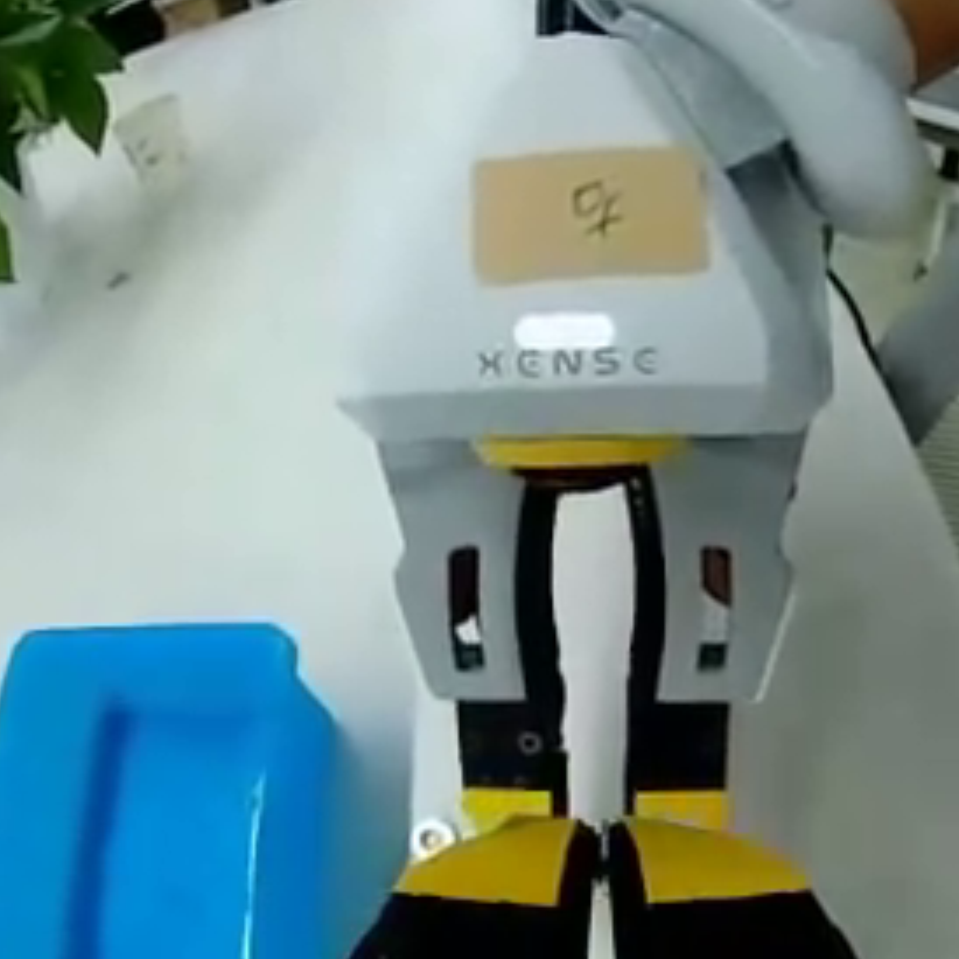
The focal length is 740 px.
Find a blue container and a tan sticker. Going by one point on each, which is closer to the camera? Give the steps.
Blue container: pixel (148, 852), depth ~ 20.2 cm
Tan sticker: pixel (575, 211), depth ~ 8.8 cm
Depths: 8.8 < 20.2
Closer: tan sticker
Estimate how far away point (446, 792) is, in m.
0.220
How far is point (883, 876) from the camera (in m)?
0.189
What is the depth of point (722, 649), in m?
0.148
